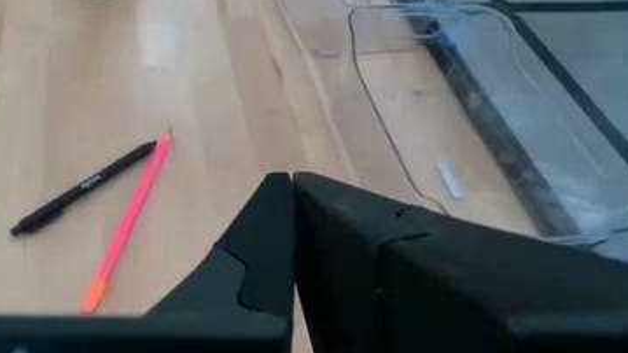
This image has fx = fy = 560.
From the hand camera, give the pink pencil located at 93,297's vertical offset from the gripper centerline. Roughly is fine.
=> The vertical component of the pink pencil located at 93,297's offset from the gripper axis, in the wrist image, is 22 centimeters down.
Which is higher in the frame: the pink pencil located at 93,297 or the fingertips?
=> In the frame, the fingertips appear higher than the pink pencil located at 93,297.
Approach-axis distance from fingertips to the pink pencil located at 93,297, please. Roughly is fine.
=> The along-axis distance from the fingertips to the pink pencil located at 93,297 works out to 24 centimeters.
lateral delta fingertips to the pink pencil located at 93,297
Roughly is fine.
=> The horizontal offset in the image from the tool tip to the pink pencil located at 93,297 is 11 centimeters to the left.
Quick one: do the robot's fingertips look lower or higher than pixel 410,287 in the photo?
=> The robot's fingertips are higher in the photo.
